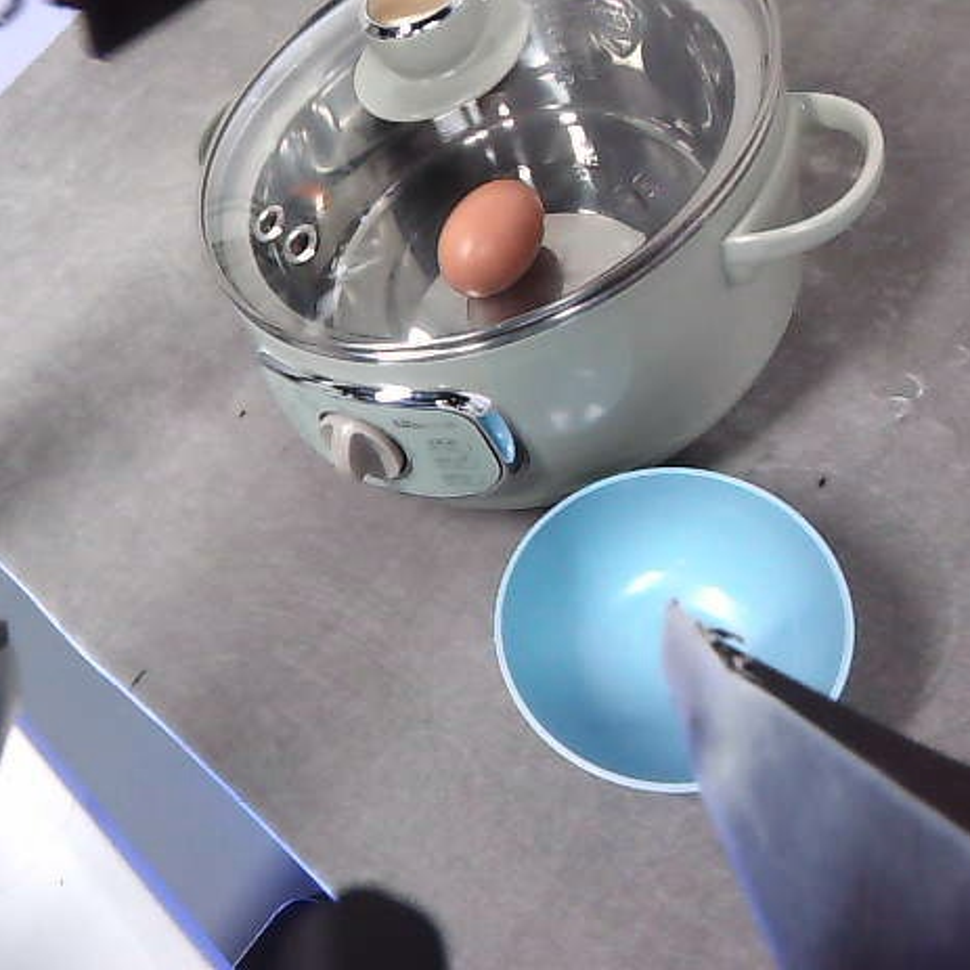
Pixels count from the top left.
Point to the single brown egg. (489, 237)
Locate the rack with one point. I can't spot any rack.
